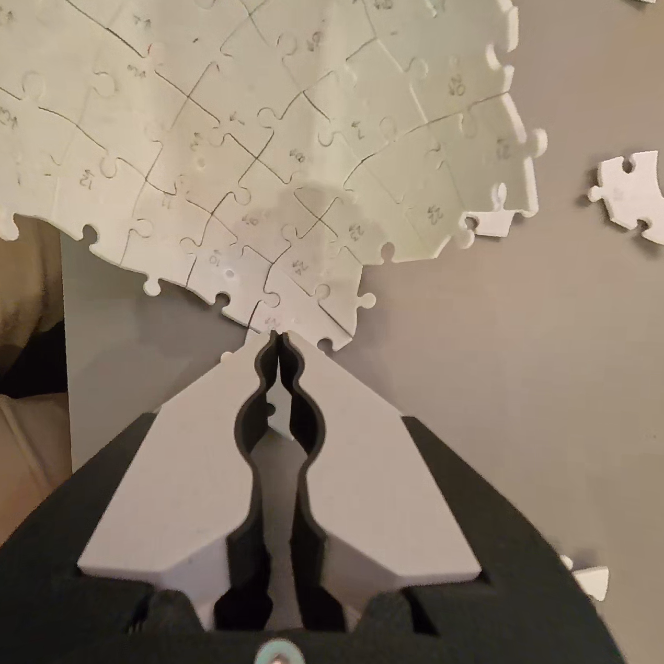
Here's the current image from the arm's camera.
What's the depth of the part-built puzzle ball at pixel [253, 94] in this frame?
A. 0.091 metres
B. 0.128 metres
B
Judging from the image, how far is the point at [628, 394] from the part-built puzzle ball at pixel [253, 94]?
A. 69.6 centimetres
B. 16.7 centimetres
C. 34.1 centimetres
B
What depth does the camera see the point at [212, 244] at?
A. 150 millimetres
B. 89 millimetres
A
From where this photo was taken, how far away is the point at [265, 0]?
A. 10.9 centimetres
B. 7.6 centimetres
A
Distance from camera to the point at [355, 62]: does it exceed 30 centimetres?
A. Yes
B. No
B
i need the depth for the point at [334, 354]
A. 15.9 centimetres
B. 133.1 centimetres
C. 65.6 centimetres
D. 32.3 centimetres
A
